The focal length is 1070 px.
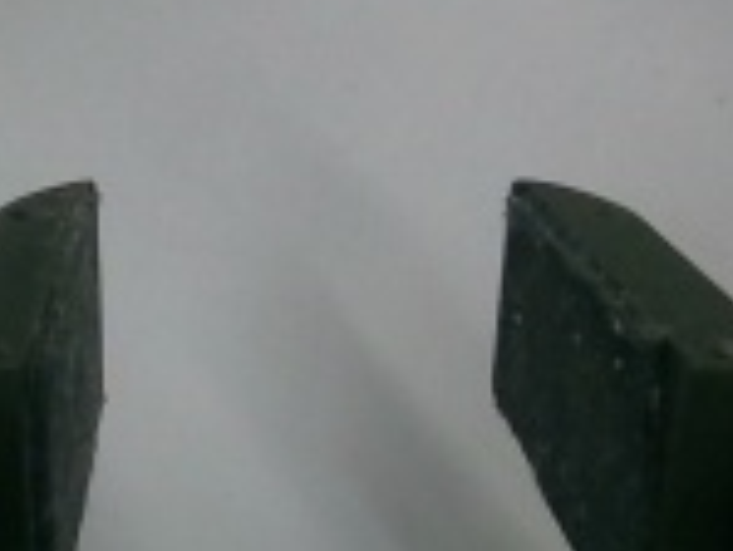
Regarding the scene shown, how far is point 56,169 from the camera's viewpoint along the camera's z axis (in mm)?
169

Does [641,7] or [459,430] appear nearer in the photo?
[459,430]

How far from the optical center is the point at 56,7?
18.3cm

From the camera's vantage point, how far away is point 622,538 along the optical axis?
0.081 metres

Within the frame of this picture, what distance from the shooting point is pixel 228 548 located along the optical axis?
142 millimetres

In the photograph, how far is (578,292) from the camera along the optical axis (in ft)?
0.284

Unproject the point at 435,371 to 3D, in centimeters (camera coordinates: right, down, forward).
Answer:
(0.9, 1.3, 15.0)

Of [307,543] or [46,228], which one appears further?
[307,543]

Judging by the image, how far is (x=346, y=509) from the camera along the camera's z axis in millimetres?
143

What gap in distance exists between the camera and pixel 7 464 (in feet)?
0.233

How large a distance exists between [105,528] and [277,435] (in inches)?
1.05

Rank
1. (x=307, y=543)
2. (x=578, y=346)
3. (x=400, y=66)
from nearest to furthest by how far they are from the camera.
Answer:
1. (x=578, y=346)
2. (x=307, y=543)
3. (x=400, y=66)

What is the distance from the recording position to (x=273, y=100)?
0.171 m

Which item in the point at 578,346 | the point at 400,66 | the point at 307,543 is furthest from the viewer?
the point at 400,66

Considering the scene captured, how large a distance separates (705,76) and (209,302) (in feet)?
0.268

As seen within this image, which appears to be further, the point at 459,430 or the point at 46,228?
the point at 459,430

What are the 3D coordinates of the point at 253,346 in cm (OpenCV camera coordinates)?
(-1.7, 1.0, 15.3)

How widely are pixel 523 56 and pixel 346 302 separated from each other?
50 millimetres

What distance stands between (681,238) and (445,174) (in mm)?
34

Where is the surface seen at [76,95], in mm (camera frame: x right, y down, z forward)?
(-49, -30, 174)

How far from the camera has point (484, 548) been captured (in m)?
0.140

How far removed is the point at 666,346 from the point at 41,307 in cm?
4.5
